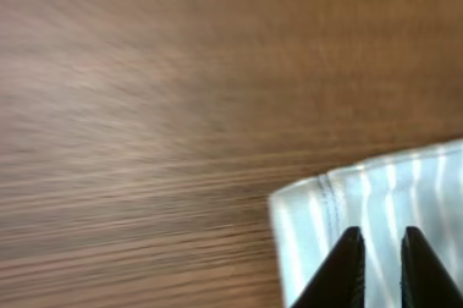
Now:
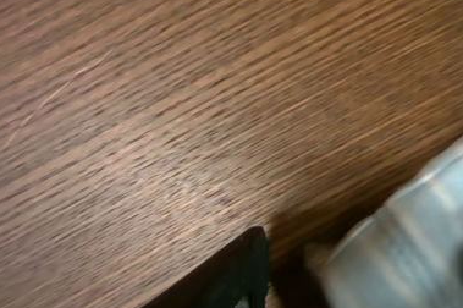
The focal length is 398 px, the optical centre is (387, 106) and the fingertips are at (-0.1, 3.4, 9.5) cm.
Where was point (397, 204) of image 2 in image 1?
[334, 176]
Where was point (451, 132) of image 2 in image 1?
[385, 148]
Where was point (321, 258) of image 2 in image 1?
[272, 191]
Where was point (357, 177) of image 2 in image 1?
[316, 151]
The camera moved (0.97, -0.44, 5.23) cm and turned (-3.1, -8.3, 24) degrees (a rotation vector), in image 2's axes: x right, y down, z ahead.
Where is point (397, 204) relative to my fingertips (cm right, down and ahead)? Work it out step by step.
In image 1: (334, 176)
Lens distortion: small
With the camera's turn undone = (334, 176) rotated by (3.1, 8.3, -24) degrees = (419, 158)
Shift in y = 158 − 204 = -46 px
Pixels from centre = 158 − 106 = 52 px
Depth = (focal length × move down − pixels from centre × move ahead) ÷ shift = (398 × (-0.44) − 52 × 5.23) ÷ (-46) = (-175.12 − 271.96) ÷ (-46) = -447.08 ÷ (-46) = 9.7 cm
Right of the camera = (x − centre x) × depth ÷ focal length = (397 − 387) × 9.7 ÷ 398 = 0.2 cm
Down from the camera = (y − centre y) × depth ÷ focal length = (204 − 106) × 9.7 ÷ 398 = 2.4 cm
Offset = (right, down, depth) − fingertips = (0.2, 2.4, 9.7) − (-0.1, 3.4, 9.5) = (0.3, -1.0, 0.2) cm
If I closed now, would that point be between the fingertips? maybe
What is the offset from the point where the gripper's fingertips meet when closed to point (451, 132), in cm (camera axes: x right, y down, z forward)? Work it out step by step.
In image 1: (385, 148)
Lens distortion: small
With the camera's turn undone = (385, 148) rotated by (3.1, 8.3, -24) degrees = (454, 112)
Shift in y = 112 − 132 = -20 px
Pixels from centre = 112 − 106 = 6 px
Depth = (focal length × move down − pixels from centre × move ahead) ÷ shift = (398 × (-0.44) − 6 × 5.23) ÷ (-20) = (-175.12 − 31.38) ÷ (-20) = -206.5 ÷ (-20) = 10.3 cm
Right of the camera = (x − centre x) × depth ÷ focal length = (451 − 387) × 10.3 ÷ 398 = 1.7 cm
Down from the camera = (y − centre y) × depth ÷ focal length = (132 − 106) × 10.3 ÷ 398 = 0.7 cm
Offset = (right, down, depth) − fingertips = (1.7, 0.7, 10.3) − (-0.1, 3.4, 9.5) = (1.8, -2.7, 0.8) cm
If I closed now, would that point be between the fingertips? no
